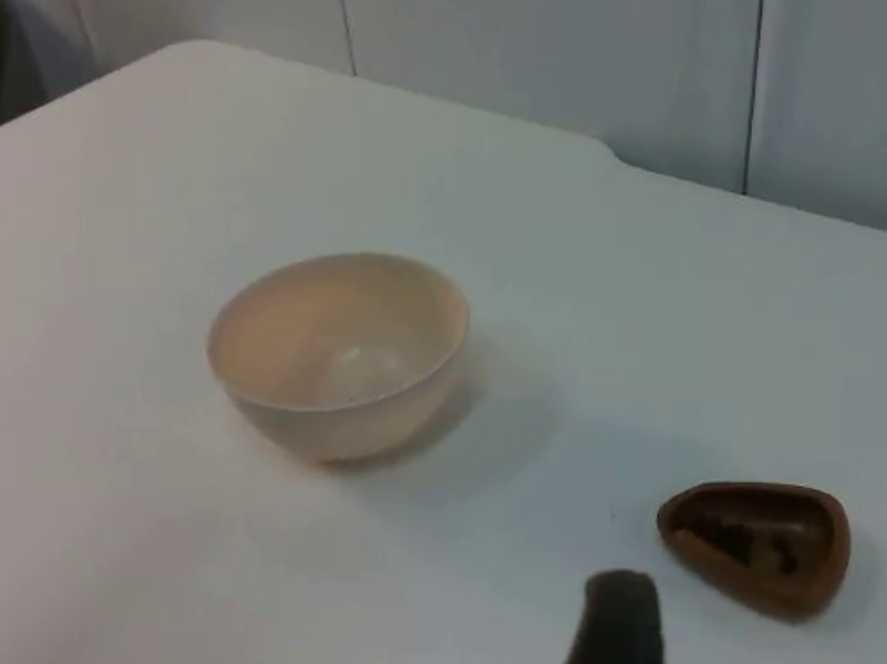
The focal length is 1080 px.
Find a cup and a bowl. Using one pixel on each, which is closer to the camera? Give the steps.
Cup: pixel (756, 545), depth ≈ 54.2 cm
Bowl: pixel (341, 351), depth ≈ 66.9 cm
Comparison: 54.2 < 66.9
Answer: cup
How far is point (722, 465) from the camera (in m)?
0.603
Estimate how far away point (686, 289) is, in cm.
73.9
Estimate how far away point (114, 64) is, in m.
1.200
